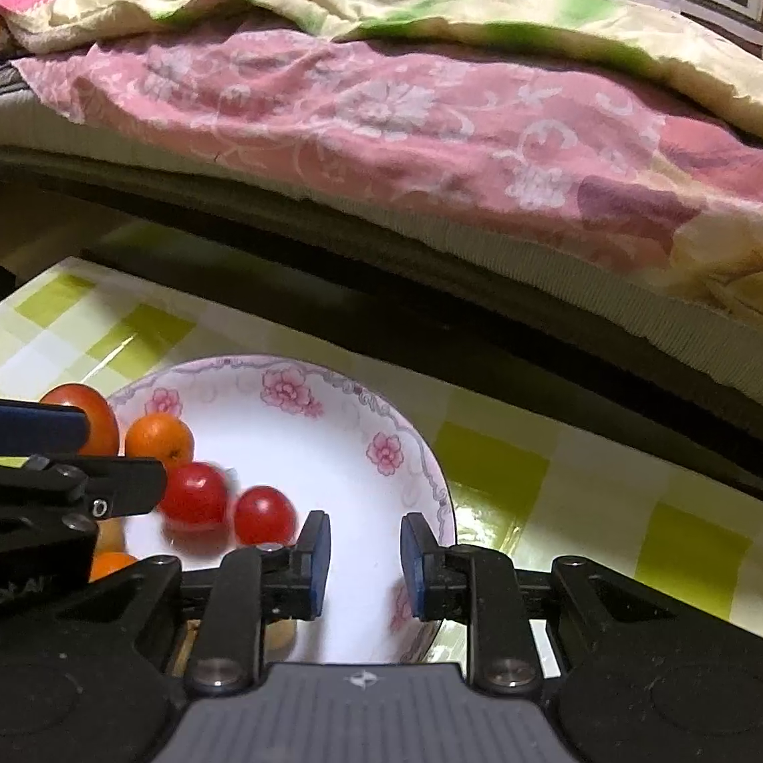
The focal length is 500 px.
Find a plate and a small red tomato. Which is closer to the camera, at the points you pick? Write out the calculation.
Plate: at (300, 429), depth ~ 23.8 cm
Small red tomato: at (264, 516), depth ~ 17.8 cm
Comparison: 17.8 < 23.8
Answer: small red tomato
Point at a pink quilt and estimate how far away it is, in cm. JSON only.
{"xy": [609, 170], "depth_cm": 15.2}
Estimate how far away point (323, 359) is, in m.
0.28
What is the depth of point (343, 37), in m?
0.22
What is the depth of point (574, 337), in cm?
21.3
